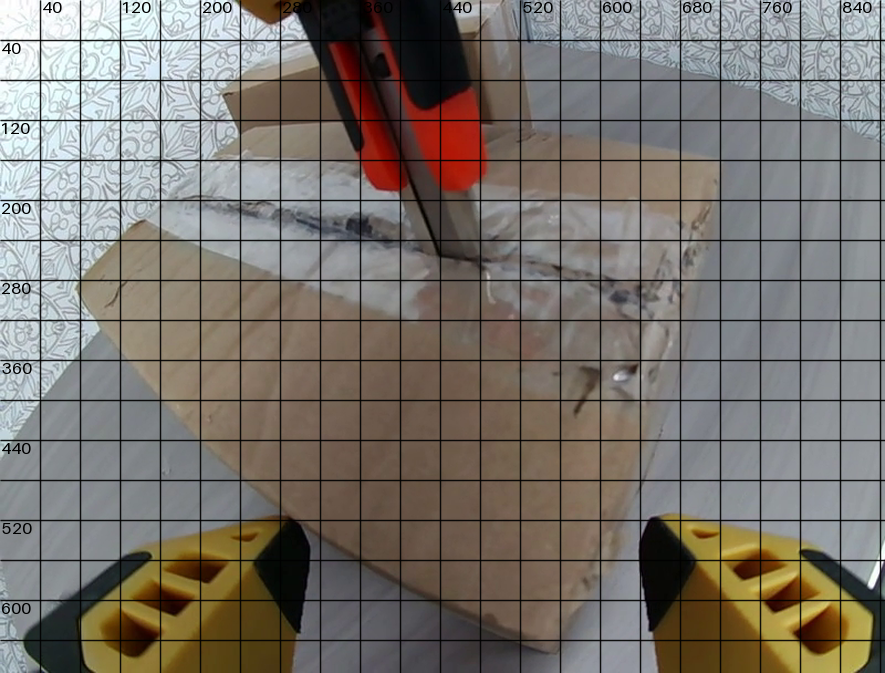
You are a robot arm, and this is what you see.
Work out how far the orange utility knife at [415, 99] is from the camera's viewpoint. roughly 3.1 inches
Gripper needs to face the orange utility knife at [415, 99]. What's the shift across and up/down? 0.5 inches left, 3.3 inches up
